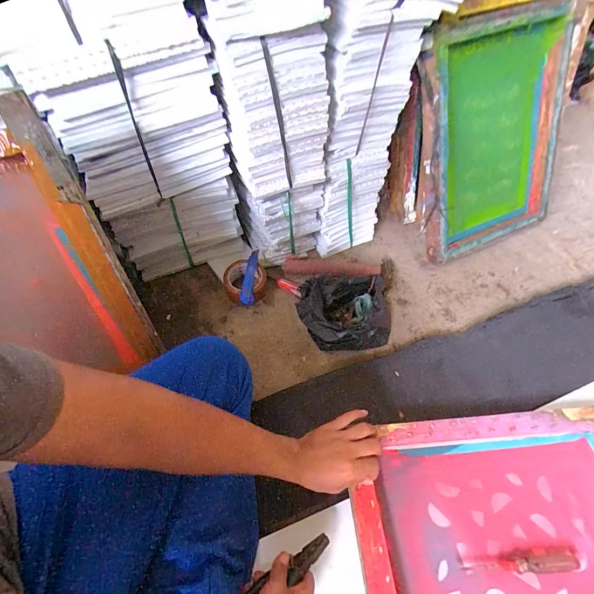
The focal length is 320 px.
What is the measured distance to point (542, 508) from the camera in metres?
0.499

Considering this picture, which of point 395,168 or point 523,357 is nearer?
point 523,357

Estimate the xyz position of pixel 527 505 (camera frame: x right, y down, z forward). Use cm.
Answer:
(36.4, 33.1, 50.3)

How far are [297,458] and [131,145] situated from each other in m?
0.581

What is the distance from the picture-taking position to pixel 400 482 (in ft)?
1.713

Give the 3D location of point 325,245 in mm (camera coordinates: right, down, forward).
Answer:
(71, -129, 831)

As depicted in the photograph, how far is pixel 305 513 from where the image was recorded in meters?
0.499

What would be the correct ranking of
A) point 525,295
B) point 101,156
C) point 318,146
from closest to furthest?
point 101,156 → point 318,146 → point 525,295

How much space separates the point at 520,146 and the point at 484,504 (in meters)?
0.764

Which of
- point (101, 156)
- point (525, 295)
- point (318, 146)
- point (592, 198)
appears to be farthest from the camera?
point (592, 198)

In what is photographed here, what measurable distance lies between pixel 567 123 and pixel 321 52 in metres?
1.037

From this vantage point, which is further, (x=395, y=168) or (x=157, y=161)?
(x=395, y=168)

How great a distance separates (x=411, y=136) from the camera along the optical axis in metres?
0.757

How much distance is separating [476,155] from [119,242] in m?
0.829

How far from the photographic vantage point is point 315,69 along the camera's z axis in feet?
1.735

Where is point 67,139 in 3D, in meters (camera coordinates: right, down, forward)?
(-0.369, -0.251, 0.513)

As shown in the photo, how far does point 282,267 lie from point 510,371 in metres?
0.529

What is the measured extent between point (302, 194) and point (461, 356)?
46.8 cm

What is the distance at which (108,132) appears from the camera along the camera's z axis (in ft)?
1.714

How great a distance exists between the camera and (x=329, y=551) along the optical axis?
47.4cm

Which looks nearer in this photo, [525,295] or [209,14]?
[209,14]

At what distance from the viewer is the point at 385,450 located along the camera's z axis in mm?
552

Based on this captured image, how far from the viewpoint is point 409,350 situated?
2.201ft
